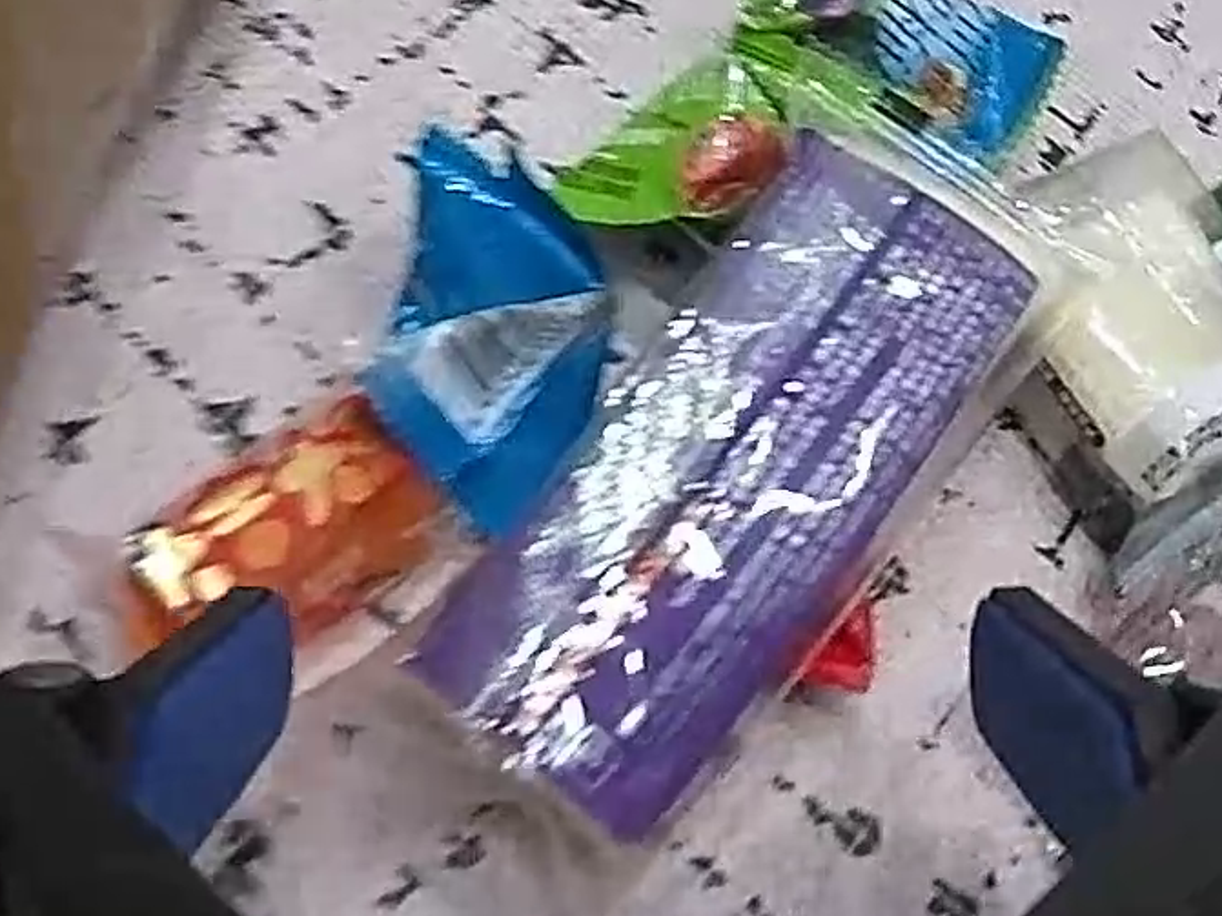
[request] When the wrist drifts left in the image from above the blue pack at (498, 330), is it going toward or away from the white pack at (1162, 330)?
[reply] away from
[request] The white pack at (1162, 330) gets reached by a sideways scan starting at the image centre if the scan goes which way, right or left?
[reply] right
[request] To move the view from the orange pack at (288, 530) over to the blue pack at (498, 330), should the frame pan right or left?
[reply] right
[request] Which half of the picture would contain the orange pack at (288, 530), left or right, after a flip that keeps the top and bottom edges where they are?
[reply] right
